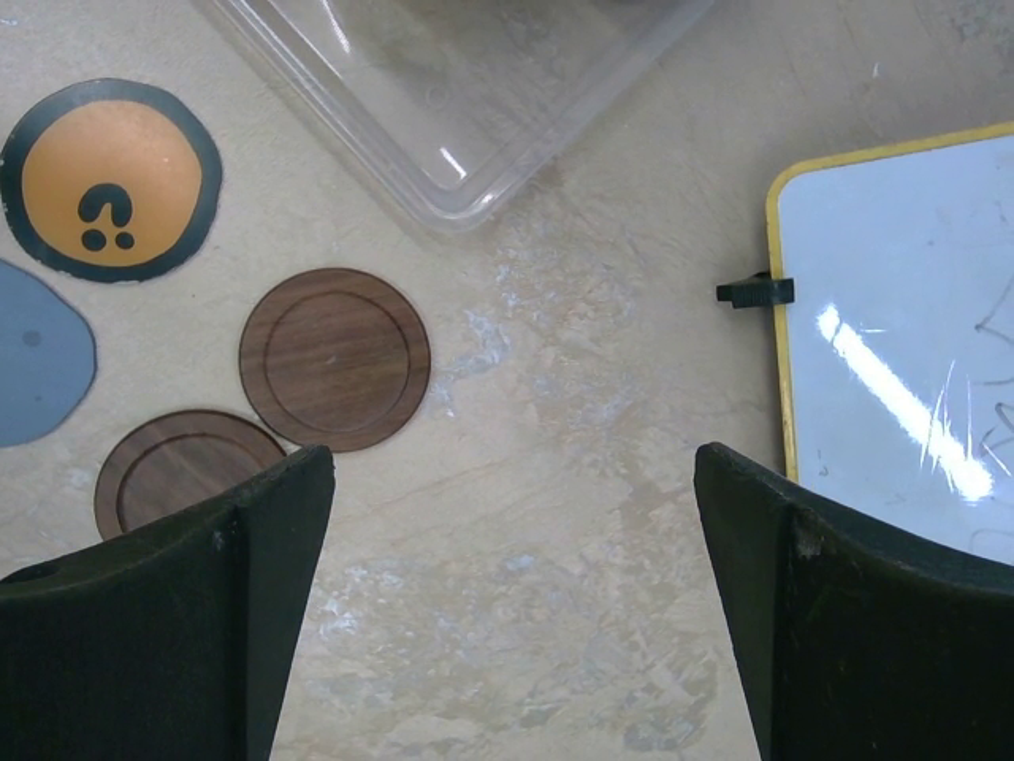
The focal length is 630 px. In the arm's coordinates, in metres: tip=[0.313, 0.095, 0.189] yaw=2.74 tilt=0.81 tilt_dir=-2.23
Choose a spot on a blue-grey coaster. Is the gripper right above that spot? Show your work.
Blue-grey coaster: at (48, 341)
Going straight down, the gripper lands at: (426, 382)
Gap right in the picture ≈ -0.167 m
Gap up in the picture ≈ 0.023 m
Picture right, in the arm's axes = (cos(yaw), sin(yaw)) = (cos(2.74), sin(2.74)) = (-0.920, 0.391)
Picture up, in the arm's axes = (-sin(yaw), cos(yaw)) = (-0.391, -0.920)
Move = gap right × picture right + gap up × picture up = -0.167 × (-0.920, 0.391) + 0.023 × (-0.391, -0.920) = (0.145, -0.086) m
Goal = tip + move = (0.313, 0.095) + (0.145, -0.086) = (0.458, 0.009) m
Distance to move = √(0.145² + (-0.086)²) = 0.169 m
Lined up (within 0.02 m)? 0.169 ≥ 0.02, so no
